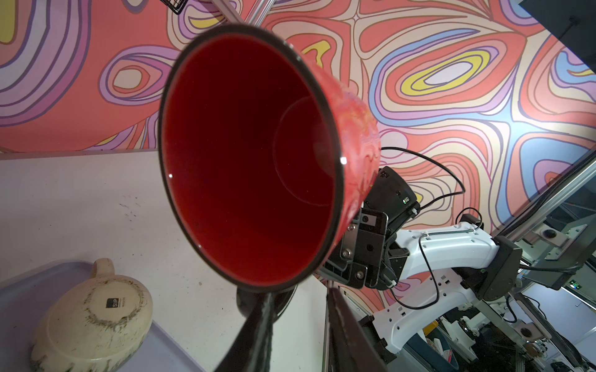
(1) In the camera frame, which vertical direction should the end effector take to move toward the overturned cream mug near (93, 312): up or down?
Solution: Down.
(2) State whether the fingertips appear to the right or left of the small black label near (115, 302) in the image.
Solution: Right.
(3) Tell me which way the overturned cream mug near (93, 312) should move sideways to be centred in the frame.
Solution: Right.
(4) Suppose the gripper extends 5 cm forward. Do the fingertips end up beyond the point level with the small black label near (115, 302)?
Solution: No.
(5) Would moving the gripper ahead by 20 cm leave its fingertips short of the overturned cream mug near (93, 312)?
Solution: No.
